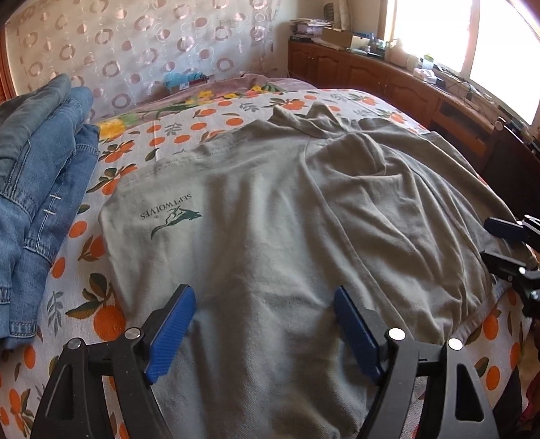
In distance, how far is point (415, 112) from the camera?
1021 mm

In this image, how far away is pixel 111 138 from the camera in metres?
0.250

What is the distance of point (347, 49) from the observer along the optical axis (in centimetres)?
123.0

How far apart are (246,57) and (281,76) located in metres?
0.413

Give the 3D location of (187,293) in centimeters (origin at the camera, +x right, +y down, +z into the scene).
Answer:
(-4.1, 3.6, 10.1)

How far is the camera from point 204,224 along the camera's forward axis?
0.455 feet

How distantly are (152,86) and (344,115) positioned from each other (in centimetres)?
185.3

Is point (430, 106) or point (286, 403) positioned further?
point (430, 106)

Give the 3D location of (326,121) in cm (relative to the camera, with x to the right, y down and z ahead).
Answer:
(6.5, -11.5, 23.6)

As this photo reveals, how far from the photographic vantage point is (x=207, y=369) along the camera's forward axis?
3.36 inches

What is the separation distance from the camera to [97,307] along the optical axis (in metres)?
0.106

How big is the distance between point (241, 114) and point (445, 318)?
0.303 metres

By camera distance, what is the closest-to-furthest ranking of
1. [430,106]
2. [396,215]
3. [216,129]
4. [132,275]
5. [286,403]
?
[286,403], [132,275], [396,215], [216,129], [430,106]

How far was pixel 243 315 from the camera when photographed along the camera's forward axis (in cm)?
10.1

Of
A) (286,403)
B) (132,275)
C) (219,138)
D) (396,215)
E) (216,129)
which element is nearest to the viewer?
(286,403)

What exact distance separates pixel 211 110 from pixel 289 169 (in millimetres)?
182

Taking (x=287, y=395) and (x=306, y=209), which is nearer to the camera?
(x=287, y=395)

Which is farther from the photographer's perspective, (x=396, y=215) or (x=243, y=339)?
(x=396, y=215)

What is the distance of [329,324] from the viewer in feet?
0.330

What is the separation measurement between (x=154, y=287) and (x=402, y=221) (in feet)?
0.563

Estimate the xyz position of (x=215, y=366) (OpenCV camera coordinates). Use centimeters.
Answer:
(-2.5, 6.8, 8.6)

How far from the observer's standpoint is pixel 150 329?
0.071 meters

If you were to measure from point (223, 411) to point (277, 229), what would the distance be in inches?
4.17
